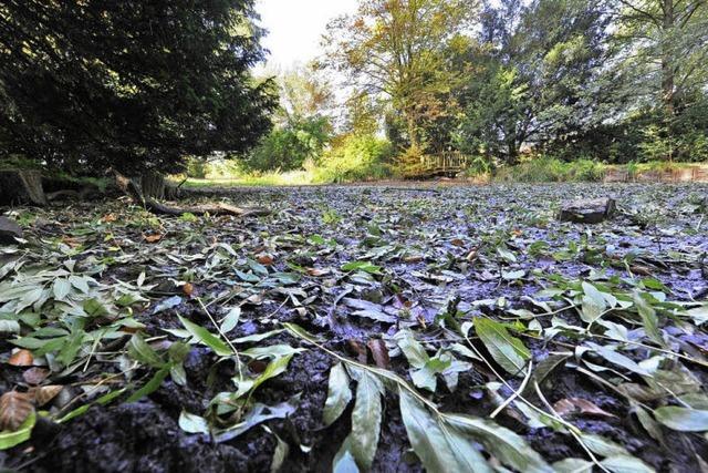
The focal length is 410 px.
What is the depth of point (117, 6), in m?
2.91
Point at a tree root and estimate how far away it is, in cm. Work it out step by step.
Pixel: (180, 211)
Opposite edges: (118, 187), (269, 214)
Span in pixels = √((269 - 118)² + (214 - 187)²) = 153 px
True span ≈ 94.2 cm
Depth = focal length · true span / span in pixels = 410 · 94.2 / 153 = 252.4 cm
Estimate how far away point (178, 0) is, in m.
2.99
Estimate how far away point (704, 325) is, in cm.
99.1
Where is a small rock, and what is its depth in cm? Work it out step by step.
Pixel: (589, 211)
Opposite edges: (559, 216), (616, 207)
Span in pixels = √((616 - 559)² + (216 - 207)²) = 58 px
True span ≈ 32.3 cm
Depth = focal length · true span / span in pixels = 410 · 32.3 / 58 = 228.3 cm
